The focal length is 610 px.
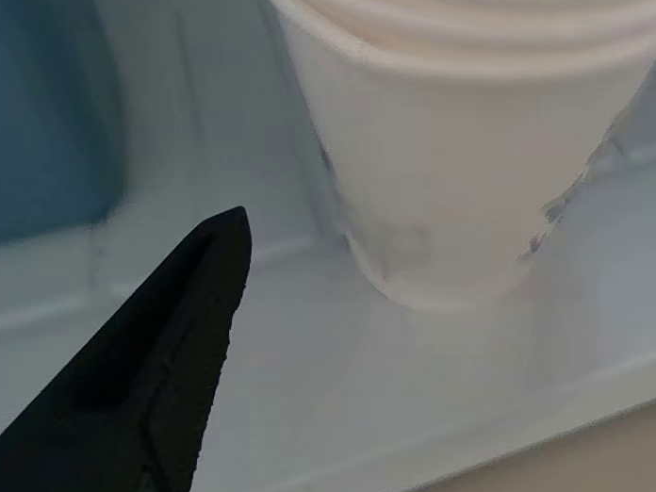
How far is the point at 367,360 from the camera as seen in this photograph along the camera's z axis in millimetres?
158

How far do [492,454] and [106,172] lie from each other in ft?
0.425

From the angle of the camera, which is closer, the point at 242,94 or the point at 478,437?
the point at 478,437

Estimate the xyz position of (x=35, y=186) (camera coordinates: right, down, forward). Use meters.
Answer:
(-0.072, -0.015, 0.169)

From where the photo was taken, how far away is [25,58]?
0.143 m

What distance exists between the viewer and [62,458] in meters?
0.071

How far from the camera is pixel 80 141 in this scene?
16.6cm

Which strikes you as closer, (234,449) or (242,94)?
(234,449)

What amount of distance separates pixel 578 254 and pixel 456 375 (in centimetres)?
5.2

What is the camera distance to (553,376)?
149 mm

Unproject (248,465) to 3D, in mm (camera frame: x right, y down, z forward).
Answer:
(-18, 51, 148)

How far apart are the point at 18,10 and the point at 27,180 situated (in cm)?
4.4

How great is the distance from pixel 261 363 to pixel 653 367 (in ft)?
0.337

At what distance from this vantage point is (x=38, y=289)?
184mm

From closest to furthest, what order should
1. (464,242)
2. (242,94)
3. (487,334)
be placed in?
(464,242) < (487,334) < (242,94)

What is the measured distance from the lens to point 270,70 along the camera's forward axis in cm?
23.3

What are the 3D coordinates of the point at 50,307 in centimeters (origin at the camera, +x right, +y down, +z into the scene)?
(-7.3, 1.7, 18.0)

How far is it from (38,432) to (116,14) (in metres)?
0.218

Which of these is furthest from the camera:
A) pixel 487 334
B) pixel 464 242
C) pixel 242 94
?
pixel 242 94

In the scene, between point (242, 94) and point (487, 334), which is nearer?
point (487, 334)

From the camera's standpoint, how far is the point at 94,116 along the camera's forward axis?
171mm

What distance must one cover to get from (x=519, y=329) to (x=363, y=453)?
0.052 metres

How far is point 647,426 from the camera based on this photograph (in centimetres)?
18.4
